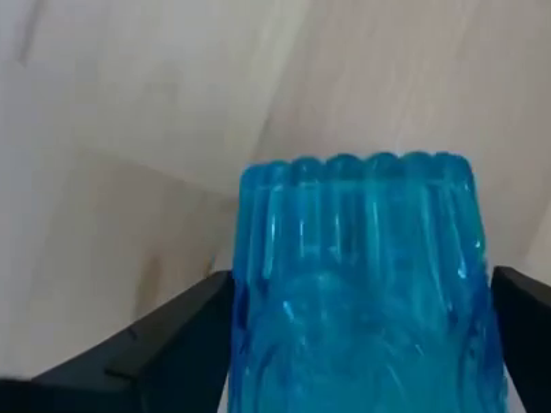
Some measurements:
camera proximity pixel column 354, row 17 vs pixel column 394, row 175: pixel column 394, row 175
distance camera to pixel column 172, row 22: 126mm
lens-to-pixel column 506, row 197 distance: 134mm
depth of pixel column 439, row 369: 82mm
